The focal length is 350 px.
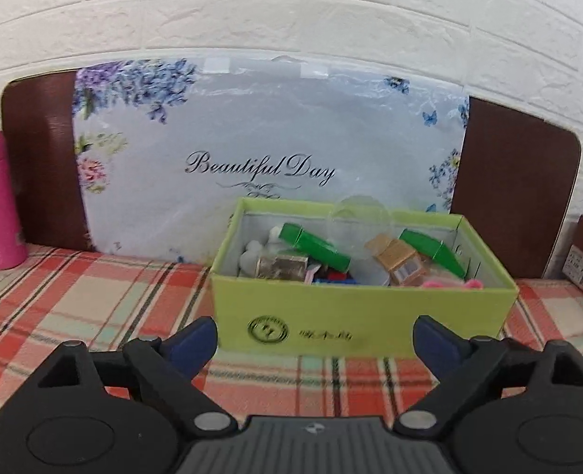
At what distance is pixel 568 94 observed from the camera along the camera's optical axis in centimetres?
34.9

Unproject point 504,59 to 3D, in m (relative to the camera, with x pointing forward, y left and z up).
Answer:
(0.341, -0.269, 0.228)

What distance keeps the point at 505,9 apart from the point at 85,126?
55.1 cm

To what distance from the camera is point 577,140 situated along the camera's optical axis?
1.177ft

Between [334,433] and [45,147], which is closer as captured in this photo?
[334,433]

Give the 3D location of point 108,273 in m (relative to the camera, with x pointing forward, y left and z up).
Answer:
(0.400, 0.234, -0.046)

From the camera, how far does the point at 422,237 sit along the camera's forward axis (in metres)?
0.335

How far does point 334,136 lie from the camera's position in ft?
1.230

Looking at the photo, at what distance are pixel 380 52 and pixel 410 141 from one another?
11.1 centimetres

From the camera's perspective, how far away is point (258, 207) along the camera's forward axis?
1.342ft

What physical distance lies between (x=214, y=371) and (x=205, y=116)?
26.5 centimetres

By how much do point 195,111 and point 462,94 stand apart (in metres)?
0.311

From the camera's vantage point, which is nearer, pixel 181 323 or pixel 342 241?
pixel 181 323

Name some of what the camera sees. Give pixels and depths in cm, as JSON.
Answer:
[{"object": "plaid cloth", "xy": [84, 302], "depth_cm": 34.6}, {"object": "gold-brown carton", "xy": [396, 262], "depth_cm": 30.4}]

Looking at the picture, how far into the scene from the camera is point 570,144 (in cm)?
36.2

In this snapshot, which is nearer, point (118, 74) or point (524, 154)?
point (118, 74)

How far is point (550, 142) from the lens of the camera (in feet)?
1.190

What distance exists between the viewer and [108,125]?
366 mm
